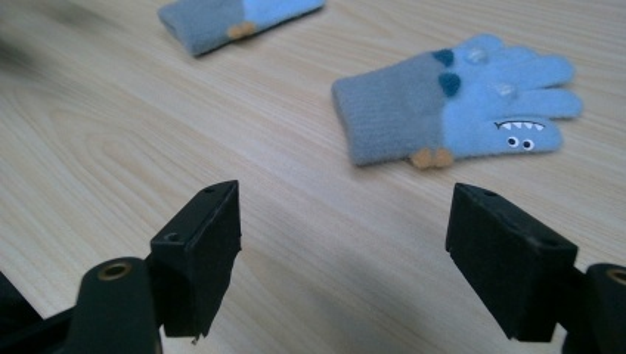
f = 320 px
How far does the camera sit from the surface at (298, 75)?
(A) 10.8 cm
(B) 20.1 cm
(C) 37.4 cm
B

How much is the distance from the surface at (298, 75) to the surface at (65, 257)?
(A) 15.5 cm
(B) 30.3 cm
A

Which of the two, the surface at (136, 59) or the surface at (603, 213), is further from the camera?
(A) the surface at (136, 59)
(B) the surface at (603, 213)
A

